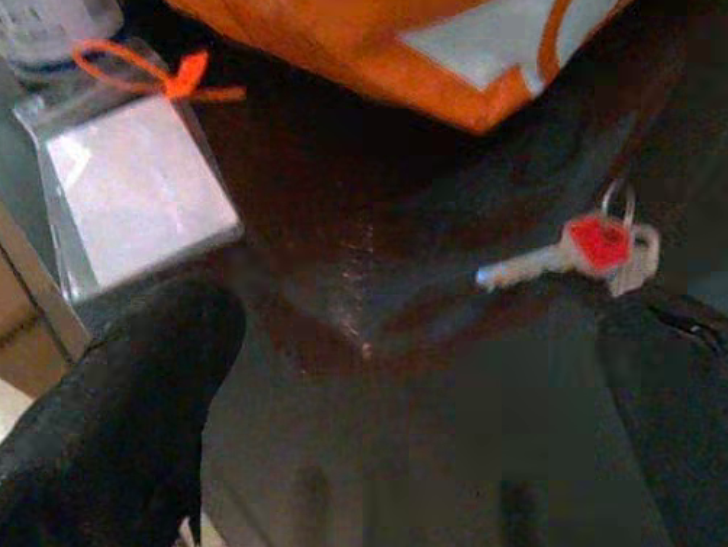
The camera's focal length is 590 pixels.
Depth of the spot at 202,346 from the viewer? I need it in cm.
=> 8.3 cm
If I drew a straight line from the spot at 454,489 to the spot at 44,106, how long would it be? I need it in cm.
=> 22.5 cm
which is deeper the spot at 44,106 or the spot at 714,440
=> The spot at 44,106
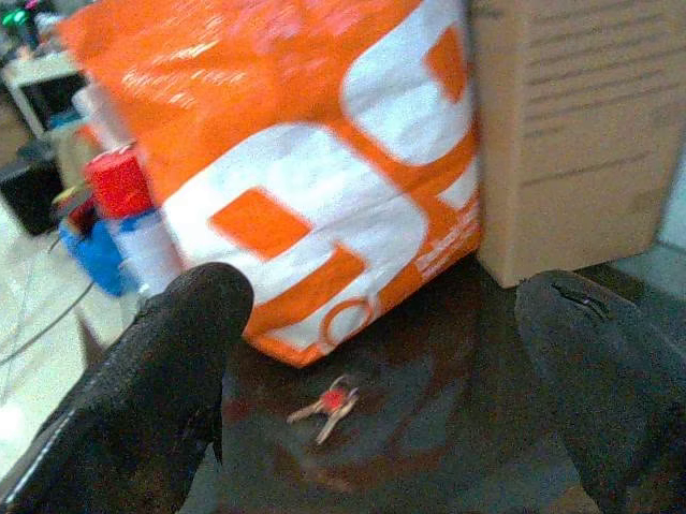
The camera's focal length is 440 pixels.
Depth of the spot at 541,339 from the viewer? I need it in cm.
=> 8.7 cm
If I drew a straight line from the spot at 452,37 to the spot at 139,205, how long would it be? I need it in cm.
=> 32.4 cm
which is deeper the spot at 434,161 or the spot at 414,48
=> The spot at 434,161
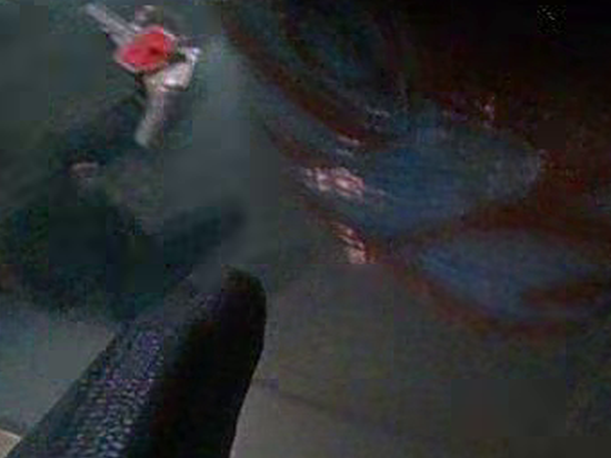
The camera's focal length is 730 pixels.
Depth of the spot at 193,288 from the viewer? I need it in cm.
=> 9.4 cm
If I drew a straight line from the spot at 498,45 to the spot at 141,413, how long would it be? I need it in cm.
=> 22.4 cm
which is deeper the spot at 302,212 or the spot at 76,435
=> The spot at 302,212
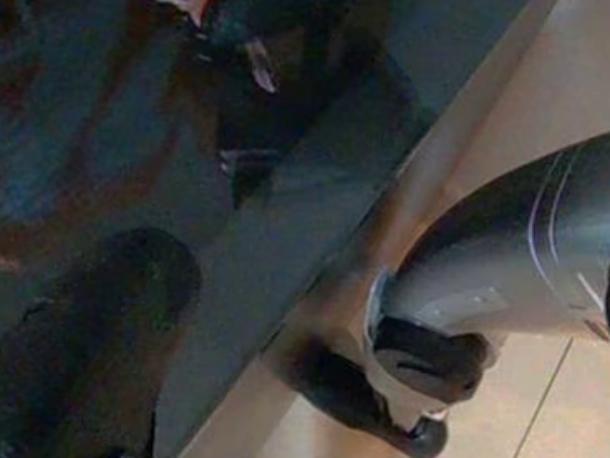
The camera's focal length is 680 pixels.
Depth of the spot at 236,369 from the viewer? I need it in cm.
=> 21.3 cm
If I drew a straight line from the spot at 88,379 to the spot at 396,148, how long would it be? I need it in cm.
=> 19.9 cm
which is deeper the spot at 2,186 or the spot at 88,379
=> The spot at 2,186
